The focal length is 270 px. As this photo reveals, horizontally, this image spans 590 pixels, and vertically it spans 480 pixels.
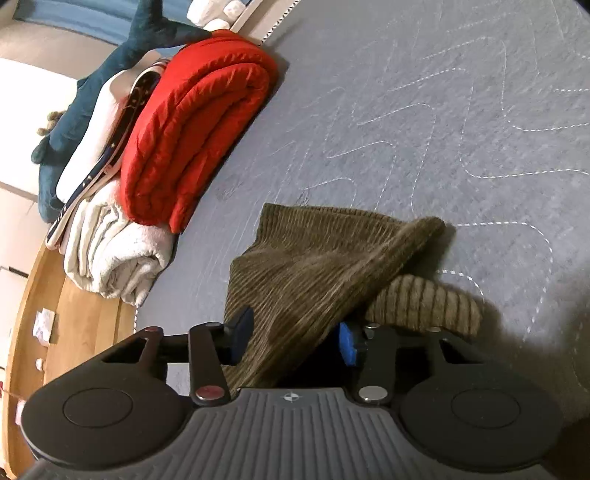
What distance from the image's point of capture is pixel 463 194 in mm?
162

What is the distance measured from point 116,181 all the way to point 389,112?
0.810m

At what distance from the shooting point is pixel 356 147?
0.269 meters

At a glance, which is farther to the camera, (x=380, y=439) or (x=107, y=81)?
(x=107, y=81)

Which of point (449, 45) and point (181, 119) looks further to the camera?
point (181, 119)

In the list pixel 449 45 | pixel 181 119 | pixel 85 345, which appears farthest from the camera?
pixel 85 345

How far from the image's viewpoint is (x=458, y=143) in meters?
0.172

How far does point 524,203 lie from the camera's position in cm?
12.4

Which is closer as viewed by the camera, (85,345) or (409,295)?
(409,295)

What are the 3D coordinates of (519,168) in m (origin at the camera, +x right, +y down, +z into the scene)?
(0.146, -0.054, 0.129)

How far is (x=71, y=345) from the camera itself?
2.586 ft

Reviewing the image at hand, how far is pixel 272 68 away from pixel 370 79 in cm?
33.4

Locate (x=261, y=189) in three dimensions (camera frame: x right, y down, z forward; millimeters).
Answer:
(-54, -97, 428)

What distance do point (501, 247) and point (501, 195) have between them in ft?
0.115

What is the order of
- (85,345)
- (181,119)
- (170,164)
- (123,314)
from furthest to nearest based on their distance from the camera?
(123,314)
(85,345)
(170,164)
(181,119)

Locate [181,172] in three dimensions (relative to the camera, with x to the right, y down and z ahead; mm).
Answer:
(-304, -208, 675)

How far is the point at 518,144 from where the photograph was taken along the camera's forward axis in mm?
131

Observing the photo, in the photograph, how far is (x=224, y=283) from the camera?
1.444 feet

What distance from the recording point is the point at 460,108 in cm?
17.4

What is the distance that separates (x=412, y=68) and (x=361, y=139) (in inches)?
4.07

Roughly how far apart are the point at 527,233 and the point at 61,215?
1.157 metres

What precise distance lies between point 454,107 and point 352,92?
0.522ft

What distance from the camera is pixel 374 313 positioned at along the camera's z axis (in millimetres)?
117
